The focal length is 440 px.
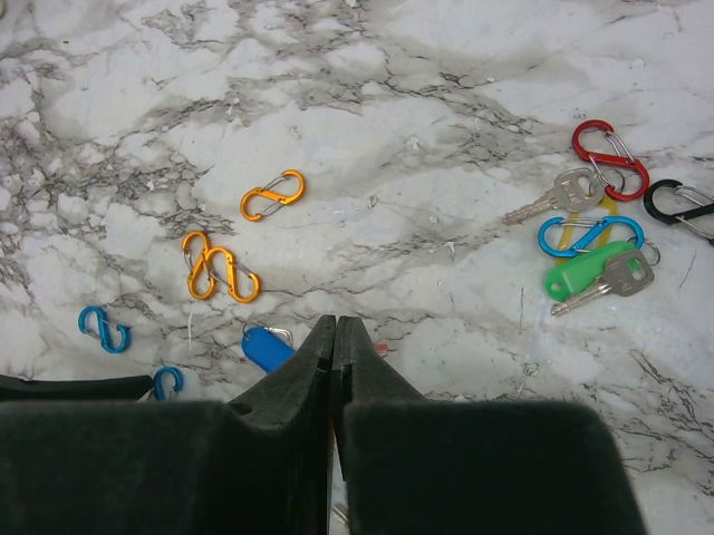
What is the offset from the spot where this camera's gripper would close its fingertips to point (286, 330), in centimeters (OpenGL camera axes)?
(-4.1, -2.2, -14.1)

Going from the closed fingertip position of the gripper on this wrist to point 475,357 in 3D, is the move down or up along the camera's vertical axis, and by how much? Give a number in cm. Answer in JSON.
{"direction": "down", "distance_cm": 3.2}

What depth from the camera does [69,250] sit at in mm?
363

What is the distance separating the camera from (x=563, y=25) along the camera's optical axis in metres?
0.261

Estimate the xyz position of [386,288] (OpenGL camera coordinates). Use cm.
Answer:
(1.7, -1.1, -27.3)

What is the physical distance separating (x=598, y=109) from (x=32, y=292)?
44.6 centimetres

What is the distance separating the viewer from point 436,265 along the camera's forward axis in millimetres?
265

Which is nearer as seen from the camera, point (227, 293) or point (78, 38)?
point (227, 293)

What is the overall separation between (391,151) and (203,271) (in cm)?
15.7

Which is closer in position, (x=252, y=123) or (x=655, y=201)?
(x=655, y=201)

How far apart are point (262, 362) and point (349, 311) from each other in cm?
6.7

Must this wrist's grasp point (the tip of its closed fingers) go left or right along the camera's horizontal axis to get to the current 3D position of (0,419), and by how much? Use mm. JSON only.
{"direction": "left", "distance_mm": 21}

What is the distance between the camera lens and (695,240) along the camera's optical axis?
0.225 metres

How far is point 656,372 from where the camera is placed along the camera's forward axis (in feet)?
0.728

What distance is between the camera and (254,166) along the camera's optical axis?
1.036 feet

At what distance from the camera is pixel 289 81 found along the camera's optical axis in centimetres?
31.6

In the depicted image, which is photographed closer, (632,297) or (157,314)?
(632,297)

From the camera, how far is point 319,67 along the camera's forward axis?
0.310 metres

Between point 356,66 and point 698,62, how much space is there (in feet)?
0.654

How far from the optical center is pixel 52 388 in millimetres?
258

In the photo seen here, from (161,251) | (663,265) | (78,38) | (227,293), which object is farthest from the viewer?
(78,38)

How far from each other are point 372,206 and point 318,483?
0.229 meters

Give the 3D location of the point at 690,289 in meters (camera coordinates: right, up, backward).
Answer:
(0.170, -0.010, -0.222)

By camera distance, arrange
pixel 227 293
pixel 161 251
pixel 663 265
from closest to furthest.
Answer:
1. pixel 663 265
2. pixel 227 293
3. pixel 161 251

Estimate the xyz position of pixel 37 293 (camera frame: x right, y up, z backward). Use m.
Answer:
(-0.273, -0.020, -0.368)

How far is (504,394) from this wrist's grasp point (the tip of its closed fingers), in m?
0.138

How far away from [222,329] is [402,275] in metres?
0.132
